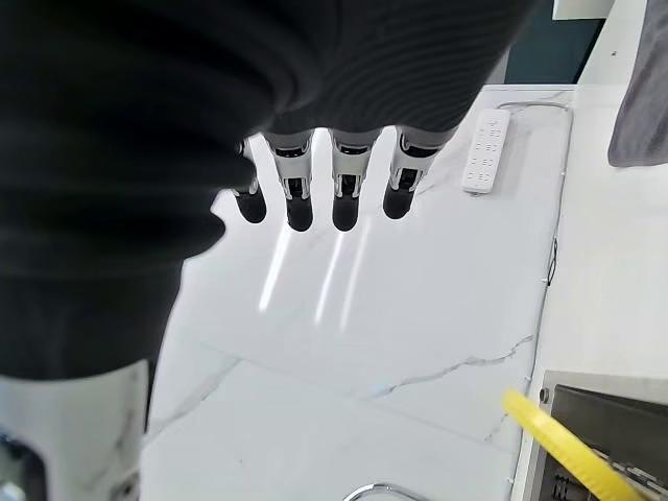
Compute the depth of the spot at pixel (269, 413) in camera coordinates. In mm, please.
around 822mm
Compute the depth of the spot at pixel (604, 246) in camera coordinates. In mm, please.
around 557mm
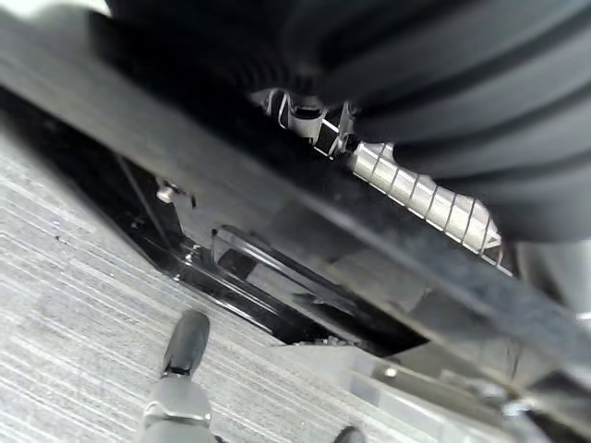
Compute the depth of the spot at pixel (521, 16) in camera coordinates. In mm, please.
around 35mm
Compute the depth of the spot at pixel (341, 49) in camera coordinates. In mm, please.
around 50mm
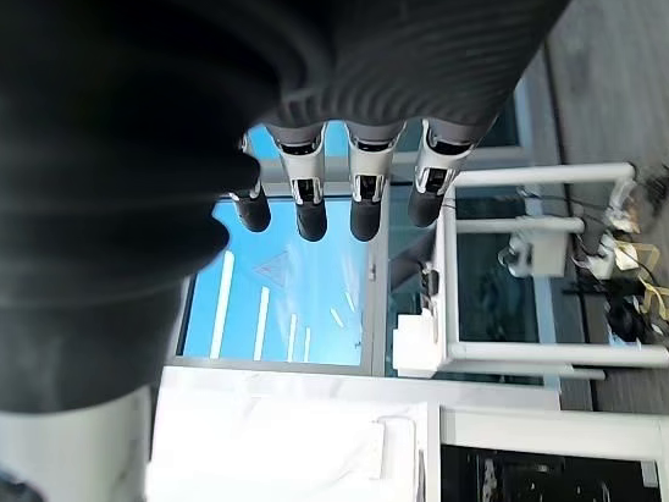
Compute the depth of the spot at pixel (127, 461) in camera coordinates. In mm, please.
around 61mm
Compute the depth of the spot at pixel (647, 434) in camera coordinates. In mm, please.
around 1068mm
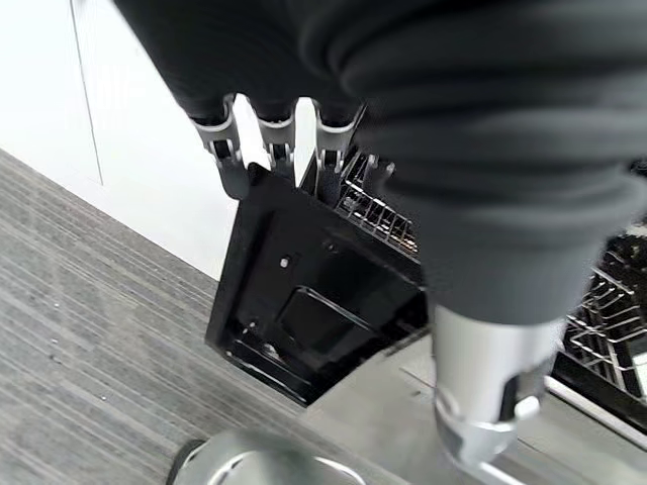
Compute the depth of the spot at pixel (168, 304) in camera coordinates. In mm, please.
around 735mm
Compute the depth of the spot at pixel (140, 369) in camera coordinates. In mm, please.
around 646mm
